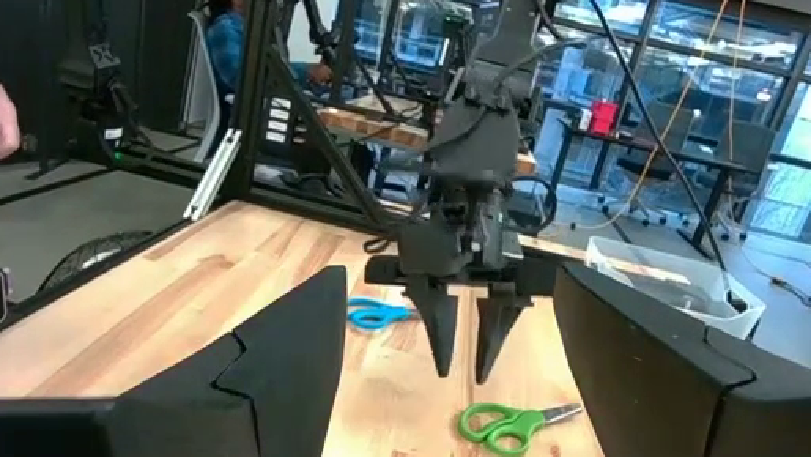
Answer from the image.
If the gripper were lined up over the green scissors at (520, 421) but meant to reach the blue scissors at (377, 312), which way should it shift in the image, right or left?
1. right
2. left
2.
Of the gripper's right or left sides in the wrist camera view, which one lacks the blue scissors at (377, 312)?
1. left
2. right
2.
